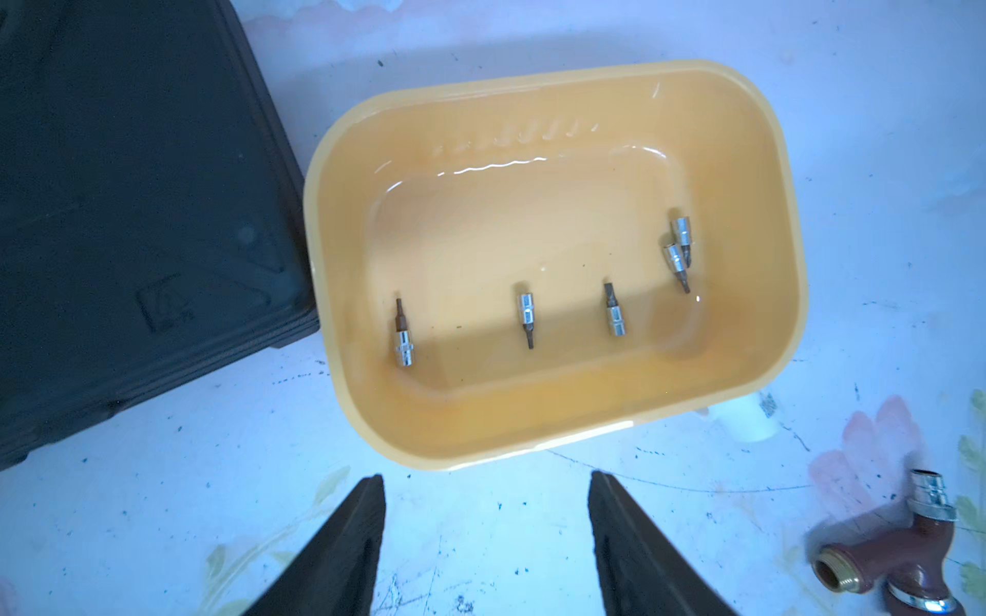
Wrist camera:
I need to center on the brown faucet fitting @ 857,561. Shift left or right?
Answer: Right
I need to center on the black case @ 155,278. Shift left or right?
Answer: Left
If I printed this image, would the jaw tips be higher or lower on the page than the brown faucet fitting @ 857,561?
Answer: Higher
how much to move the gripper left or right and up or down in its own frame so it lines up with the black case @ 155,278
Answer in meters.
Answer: Left 0.137m, up 0.031m
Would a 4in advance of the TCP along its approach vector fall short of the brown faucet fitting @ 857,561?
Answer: No
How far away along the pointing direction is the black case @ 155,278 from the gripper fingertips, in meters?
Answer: Approx. 0.070m
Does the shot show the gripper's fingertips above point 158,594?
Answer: Yes
